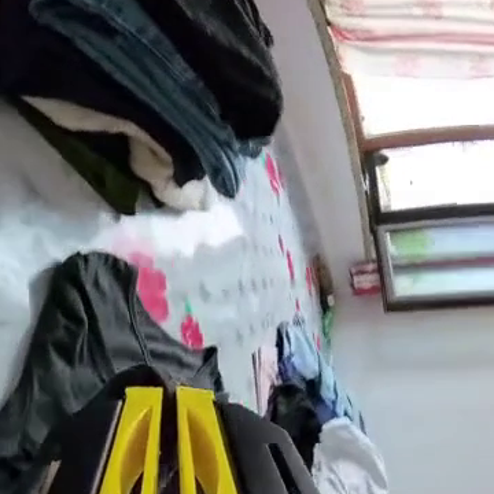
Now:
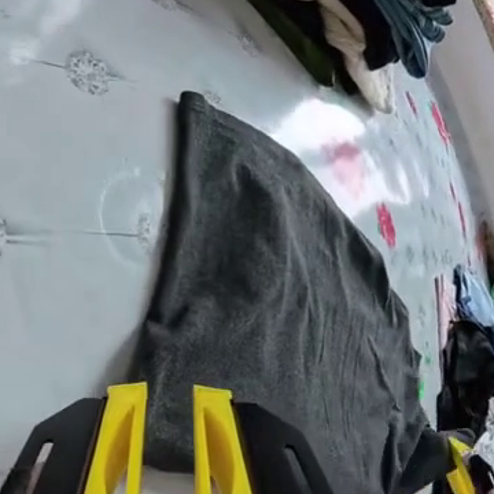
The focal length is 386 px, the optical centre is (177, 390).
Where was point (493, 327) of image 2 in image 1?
[316, 377]
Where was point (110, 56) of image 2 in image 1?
out of view
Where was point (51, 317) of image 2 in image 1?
out of view
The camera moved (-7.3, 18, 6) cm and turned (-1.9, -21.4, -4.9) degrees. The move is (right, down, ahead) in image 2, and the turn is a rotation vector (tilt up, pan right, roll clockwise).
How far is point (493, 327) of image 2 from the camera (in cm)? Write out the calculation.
Same point in image 1: (316, 377)
Lens distortion: too large to triangulate
Depth by eye ≈ 100.8 cm
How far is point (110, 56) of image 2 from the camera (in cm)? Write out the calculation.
Same point in image 1: out of view, so can't triangulate
Depth by eye ≈ 22.3 cm
